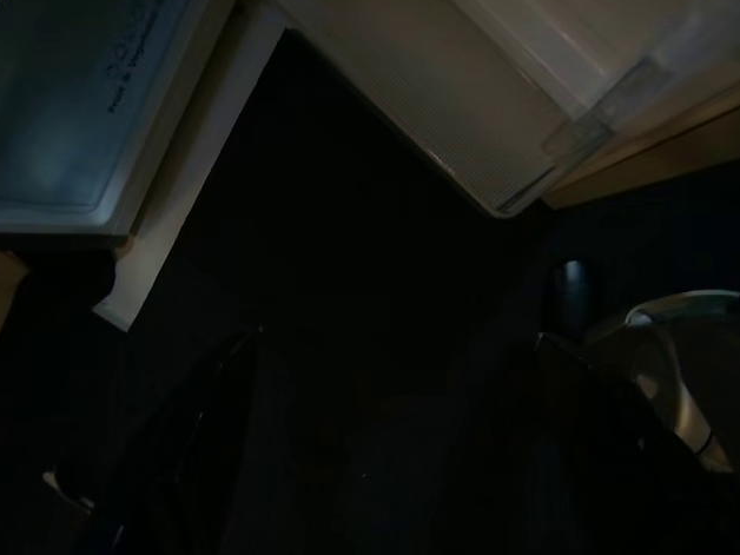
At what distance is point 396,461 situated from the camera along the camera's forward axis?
0.76 metres

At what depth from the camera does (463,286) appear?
72.0 centimetres

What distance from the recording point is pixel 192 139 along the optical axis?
0.76 meters

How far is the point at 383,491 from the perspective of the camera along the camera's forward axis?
77.1 centimetres

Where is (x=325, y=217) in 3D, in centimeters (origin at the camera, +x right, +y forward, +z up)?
(-6.8, 74.5, 9.3)

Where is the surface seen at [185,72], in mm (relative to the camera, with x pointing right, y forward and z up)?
(-264, 687, 294)

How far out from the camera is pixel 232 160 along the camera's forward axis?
75.9 cm

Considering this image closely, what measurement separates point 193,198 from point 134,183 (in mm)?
88

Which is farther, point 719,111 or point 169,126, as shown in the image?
point 169,126

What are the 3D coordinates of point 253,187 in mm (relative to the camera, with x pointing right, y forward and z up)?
(-183, 758, 141)

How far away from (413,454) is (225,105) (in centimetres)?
62.1

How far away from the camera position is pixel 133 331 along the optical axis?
2.672 ft

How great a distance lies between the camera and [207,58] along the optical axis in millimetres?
710

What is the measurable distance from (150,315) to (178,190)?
214 mm

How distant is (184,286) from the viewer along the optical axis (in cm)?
79.2

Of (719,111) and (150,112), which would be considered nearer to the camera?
(719,111)

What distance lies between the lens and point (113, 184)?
703mm

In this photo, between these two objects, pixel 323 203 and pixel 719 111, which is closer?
pixel 719 111

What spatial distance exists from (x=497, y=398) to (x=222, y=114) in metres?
0.61

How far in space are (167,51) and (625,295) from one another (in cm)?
72.1

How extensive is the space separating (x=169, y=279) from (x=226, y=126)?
0.874 ft
